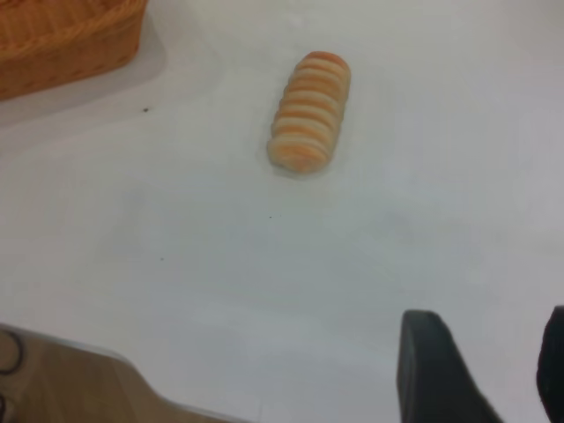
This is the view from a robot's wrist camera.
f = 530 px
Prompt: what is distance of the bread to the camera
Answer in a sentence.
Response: Seen from the camera, the bread lies at a depth of 50.6 cm.

